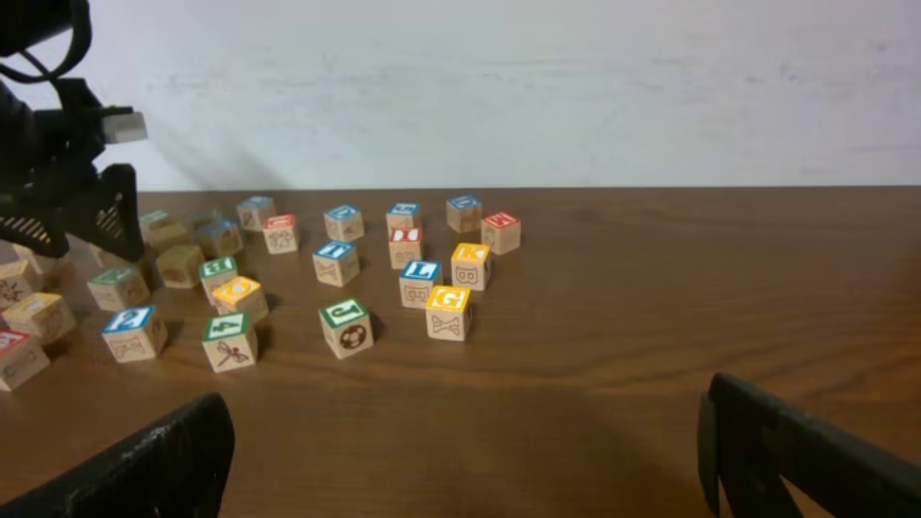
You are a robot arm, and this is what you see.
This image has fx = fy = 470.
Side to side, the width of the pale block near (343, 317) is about 3.6 centimeters.
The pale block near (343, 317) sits 34.5 centimeters from the camera.
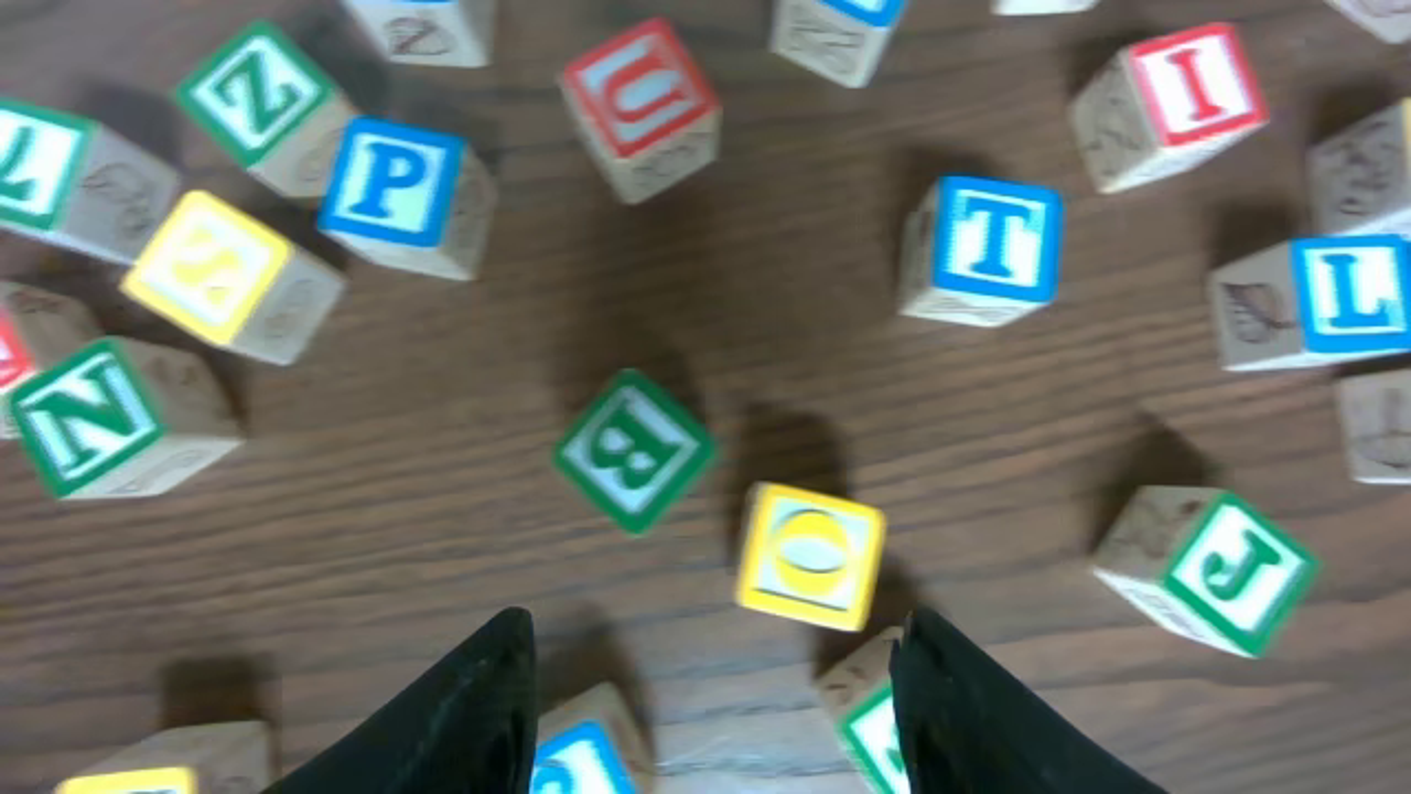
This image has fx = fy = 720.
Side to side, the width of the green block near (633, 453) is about 3.0 centimeters.
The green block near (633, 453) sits 17.0 centimeters from the camera.
